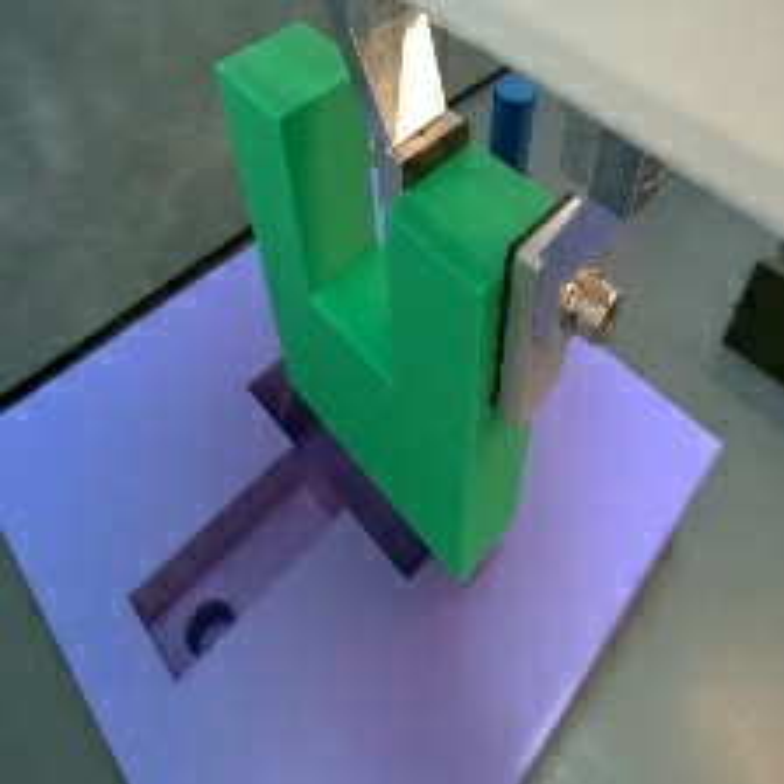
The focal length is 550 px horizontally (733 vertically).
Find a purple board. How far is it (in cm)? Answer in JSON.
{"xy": [362, 726], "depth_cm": 17.8}
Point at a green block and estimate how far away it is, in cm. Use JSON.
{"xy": [390, 383], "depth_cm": 16.4}
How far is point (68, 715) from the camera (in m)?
0.227
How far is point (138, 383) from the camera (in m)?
0.244
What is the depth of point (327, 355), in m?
0.188
